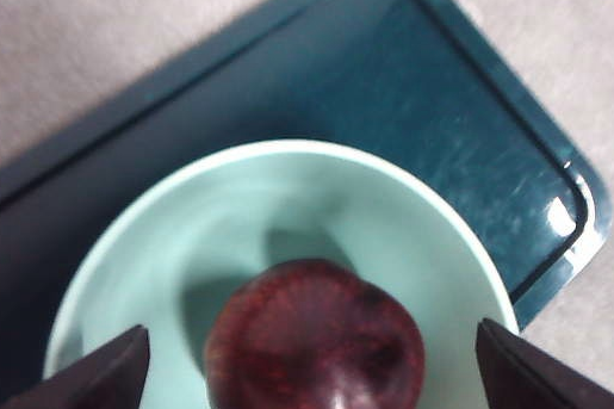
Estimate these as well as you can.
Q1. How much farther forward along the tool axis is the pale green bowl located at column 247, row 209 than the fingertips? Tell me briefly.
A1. About 69 mm.

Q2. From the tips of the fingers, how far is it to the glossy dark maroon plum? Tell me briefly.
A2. Approximately 18 mm.

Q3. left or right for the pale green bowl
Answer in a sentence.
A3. I'm going with left.

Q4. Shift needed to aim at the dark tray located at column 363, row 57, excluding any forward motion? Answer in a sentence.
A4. Move the gripper 19 mm right and 50 mm up.

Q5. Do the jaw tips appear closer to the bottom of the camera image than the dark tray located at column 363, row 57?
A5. Yes.

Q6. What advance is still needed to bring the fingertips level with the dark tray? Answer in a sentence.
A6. That'd be 130 mm.

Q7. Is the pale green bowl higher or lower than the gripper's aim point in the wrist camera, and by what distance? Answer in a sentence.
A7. Move 5 mm up.

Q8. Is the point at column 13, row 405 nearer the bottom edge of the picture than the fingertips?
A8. Yes.

